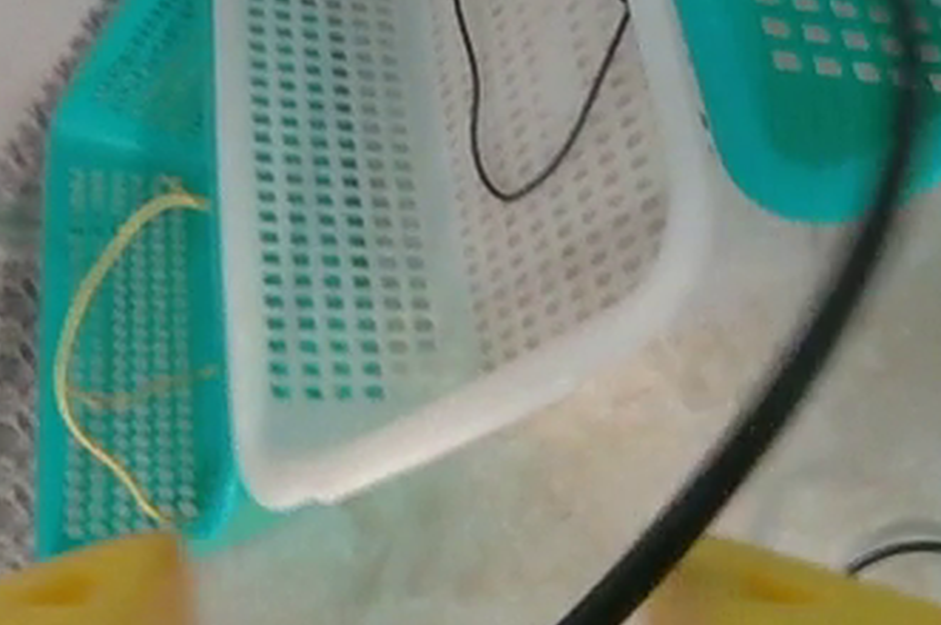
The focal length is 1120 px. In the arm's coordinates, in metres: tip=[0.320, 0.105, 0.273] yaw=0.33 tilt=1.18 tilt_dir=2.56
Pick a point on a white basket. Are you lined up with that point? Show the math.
White basket: pixel (413, 311)
Where the gripper would land if lowered vertically: right of the picture
Gap right in the picture ~ -0.335 m
Gap up in the picture ~ 0.122 m
Picture right, in the arm's axes = (cos(yaw), sin(yaw)) = (cos(0.33), sin(0.33)) = (0.946, 0.324)
Picture up, in the arm's axes = (-sin(yaw), cos(yaw)) = (-0.324, 0.946)
Move = gap right * picture right + gap up * picture up = -0.335 * (0.946, 0.324) + 0.122 * (-0.324, 0.946) = (-0.356, 0.007) m
Goal = tip + move = (0.320, 0.105) + (-0.356, 0.007) = (-0.036, 0.112) m
Length of the move = sqrt((-0.356)**2 + 0.007**2) = 0.356 m
Lined up (within 0.02 m)? 0.356 >= 0.02, so no
